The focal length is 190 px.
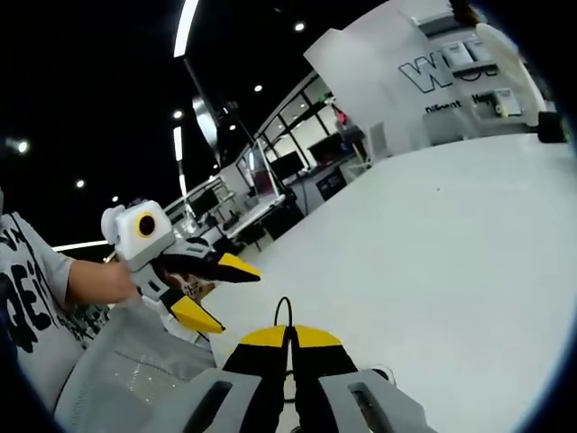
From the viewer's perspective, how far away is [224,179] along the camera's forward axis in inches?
176.45

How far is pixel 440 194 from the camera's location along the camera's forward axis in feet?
1.13

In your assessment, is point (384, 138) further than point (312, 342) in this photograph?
Yes

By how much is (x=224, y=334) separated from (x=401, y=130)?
2513 mm

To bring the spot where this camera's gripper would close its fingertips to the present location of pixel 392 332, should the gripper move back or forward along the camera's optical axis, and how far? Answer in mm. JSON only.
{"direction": "forward", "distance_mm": 42}

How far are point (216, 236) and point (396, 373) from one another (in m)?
3.57

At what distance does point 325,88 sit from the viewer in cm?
267.8

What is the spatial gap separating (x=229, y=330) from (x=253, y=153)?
684mm

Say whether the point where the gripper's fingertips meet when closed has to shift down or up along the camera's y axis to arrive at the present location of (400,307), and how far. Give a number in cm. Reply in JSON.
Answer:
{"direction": "down", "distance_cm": 3.1}

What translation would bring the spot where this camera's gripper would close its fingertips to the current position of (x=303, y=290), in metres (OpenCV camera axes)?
(0.019, 0.047, 0.206)

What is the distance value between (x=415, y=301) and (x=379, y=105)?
247.5 centimetres

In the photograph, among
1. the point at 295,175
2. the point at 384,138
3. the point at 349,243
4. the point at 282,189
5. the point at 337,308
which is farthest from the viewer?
the point at 295,175

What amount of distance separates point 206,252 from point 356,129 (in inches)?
96.78

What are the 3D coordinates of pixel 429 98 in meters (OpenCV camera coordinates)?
(1.551, -1.471, 1.309)

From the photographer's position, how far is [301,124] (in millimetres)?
3518

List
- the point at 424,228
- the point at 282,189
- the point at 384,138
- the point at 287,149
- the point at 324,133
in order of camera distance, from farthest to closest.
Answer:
the point at 287,149
the point at 324,133
the point at 384,138
the point at 282,189
the point at 424,228

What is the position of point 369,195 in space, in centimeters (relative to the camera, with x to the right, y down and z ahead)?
(26.2, -11.7, 59.0)

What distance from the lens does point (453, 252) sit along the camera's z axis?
19.9 cm

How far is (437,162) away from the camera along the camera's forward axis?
511 millimetres

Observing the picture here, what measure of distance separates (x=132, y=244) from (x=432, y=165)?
0.82 metres

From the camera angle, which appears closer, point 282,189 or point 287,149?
point 282,189

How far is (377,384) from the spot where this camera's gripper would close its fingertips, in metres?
0.09

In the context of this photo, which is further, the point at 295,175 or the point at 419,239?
the point at 295,175

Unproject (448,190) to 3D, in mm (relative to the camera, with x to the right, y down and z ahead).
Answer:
(379, -96, 335)

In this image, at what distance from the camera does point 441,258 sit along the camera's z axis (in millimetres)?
209

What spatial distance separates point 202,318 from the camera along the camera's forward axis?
14.1 centimetres

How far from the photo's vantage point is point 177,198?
14.160 feet
